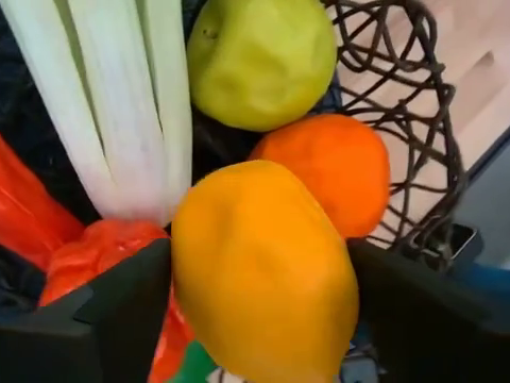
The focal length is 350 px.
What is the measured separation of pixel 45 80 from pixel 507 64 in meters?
0.434

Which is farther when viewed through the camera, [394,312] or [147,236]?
[147,236]

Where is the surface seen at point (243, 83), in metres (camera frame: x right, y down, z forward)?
(-0.006, -0.047, 0.152)

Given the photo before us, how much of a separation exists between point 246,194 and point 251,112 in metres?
0.076

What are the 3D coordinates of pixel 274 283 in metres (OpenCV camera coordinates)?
(0.005, 0.023, 0.085)

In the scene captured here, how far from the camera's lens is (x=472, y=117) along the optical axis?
369 mm

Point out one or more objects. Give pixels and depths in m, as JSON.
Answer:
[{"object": "yellow-orange mango", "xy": [275, 298], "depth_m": 0.085}]

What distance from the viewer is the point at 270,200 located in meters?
0.094

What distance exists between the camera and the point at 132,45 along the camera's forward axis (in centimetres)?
11.5

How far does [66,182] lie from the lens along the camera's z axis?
20.2cm

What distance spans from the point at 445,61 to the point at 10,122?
1.179ft

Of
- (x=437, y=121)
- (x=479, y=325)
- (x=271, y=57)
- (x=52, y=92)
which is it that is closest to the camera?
(x=479, y=325)

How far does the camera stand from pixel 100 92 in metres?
0.124

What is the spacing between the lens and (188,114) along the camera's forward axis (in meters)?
0.158

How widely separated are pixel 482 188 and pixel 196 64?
193.4cm

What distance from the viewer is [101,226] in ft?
0.521

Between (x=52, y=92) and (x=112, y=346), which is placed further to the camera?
(x=52, y=92)

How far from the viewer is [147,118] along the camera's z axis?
0.451 ft
